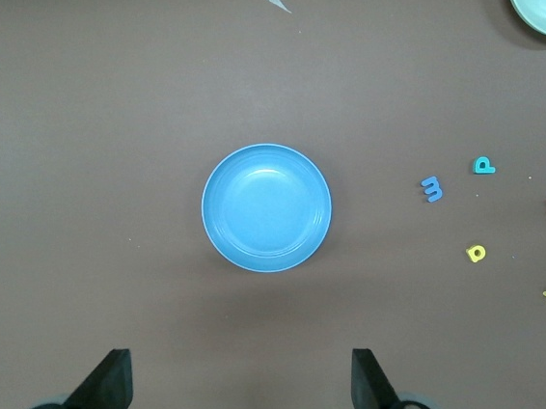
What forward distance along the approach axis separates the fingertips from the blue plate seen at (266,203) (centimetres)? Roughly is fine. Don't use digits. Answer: Forty-three centimetres
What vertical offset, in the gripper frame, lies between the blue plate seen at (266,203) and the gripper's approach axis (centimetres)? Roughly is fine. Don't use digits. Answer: Five centimetres up
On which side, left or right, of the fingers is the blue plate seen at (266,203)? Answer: Right
